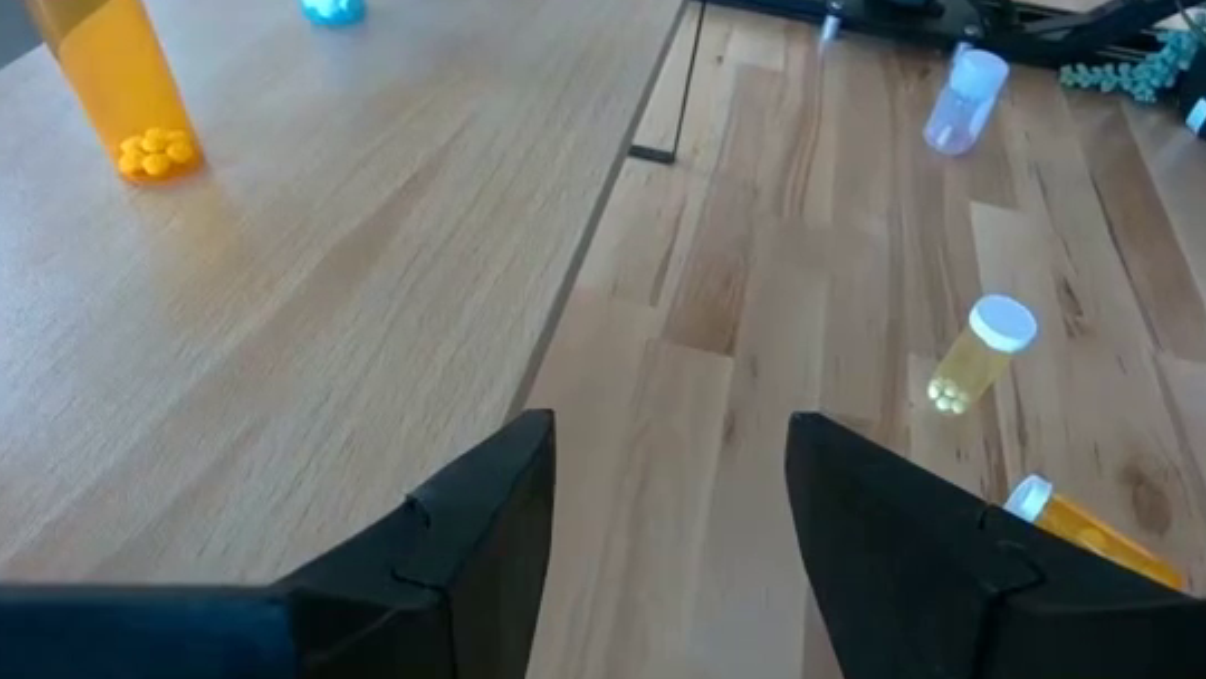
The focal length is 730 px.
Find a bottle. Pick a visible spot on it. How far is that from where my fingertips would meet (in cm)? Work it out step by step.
Where the fingertips would meet: at (686, 447), depth ≈ 11.0 cm
Bottle: at (959, 117), depth ≈ 48.5 cm
Forward = object depth - fingertip depth = 48.5 - 11.0 = 37.5 cm
Right of the fingertips ≈ 21.9 cm
Down from the fingertips ≈ -15.6 cm
Total distance = sqrt(forward^2 + right^2 + down^2) = sqrt(37.5^2 + 21.9^2 + (-15.6)^2) = 46.1 cm
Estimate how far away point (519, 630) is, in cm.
8.3
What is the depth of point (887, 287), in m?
0.410
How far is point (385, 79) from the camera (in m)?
0.243
